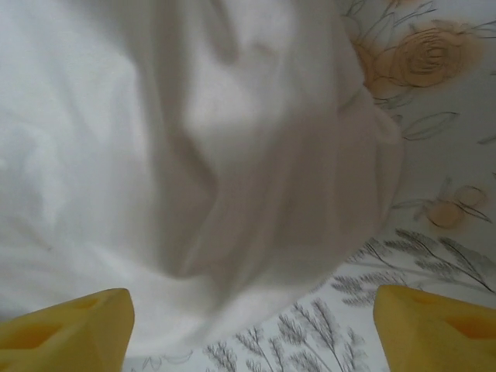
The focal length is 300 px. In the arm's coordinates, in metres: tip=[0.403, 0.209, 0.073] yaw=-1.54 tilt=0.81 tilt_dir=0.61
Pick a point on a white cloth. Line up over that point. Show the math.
White cloth: at (200, 155)
Spot straight below the gripper: (311, 283)
Gap right in the image ≈ -0.012 m
Gap up in the image ≈ 0.046 m
Image right, in the arm's axes = (cos(yaw), sin(yaw)) = (cos(-1.54), sin(-1.54)) = (0.031, -1.000)
Image up, in the arm's axes = (-sin(yaw), cos(yaw)) = (1.000, 0.031)
Move = gap right × image right + gap up × image up = -0.012 × (0.031, -1.000) + 0.046 × (1.000, 0.031) = (0.046, 0.013) m
Goal = tip + move = (0.403, 0.209) + (0.046, 0.013) = (0.449, 0.222) m
Distance to move = √(0.046² + 0.013²) = 0.048 m
Lined up to begin with (within 0.02 m)? 0.048 ≥ 0.02, so no
